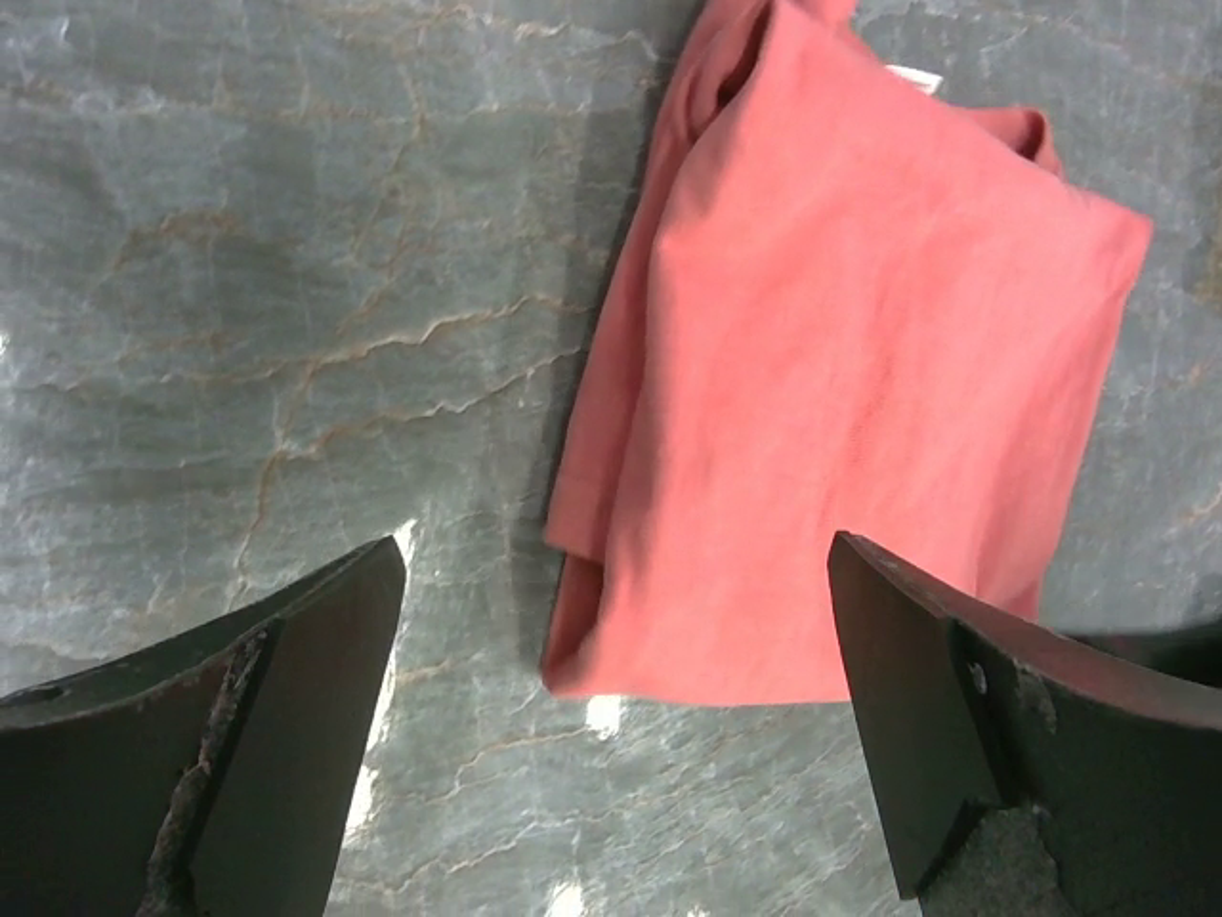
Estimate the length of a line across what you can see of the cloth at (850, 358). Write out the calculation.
Physical span ≈ 20.2 cm
Edge pixels: (748, 703), (927, 99)
Span in pixels = sqrt((927 - 748)^2 + (703 - 99)^2) = 630 px
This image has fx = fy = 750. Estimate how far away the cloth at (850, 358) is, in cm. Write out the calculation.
Distance from the camera = focal length * physical span / span in pixels = 750 * 20.2 / 630 = 24.0 cm
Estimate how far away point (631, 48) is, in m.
0.224
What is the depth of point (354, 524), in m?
0.199
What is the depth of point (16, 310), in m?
0.154
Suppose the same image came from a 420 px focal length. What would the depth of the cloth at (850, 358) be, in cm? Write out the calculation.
Distance from the camera = focal length * physical span / span in pixels = 420 * 20.2 / 630 = 13.5 cm
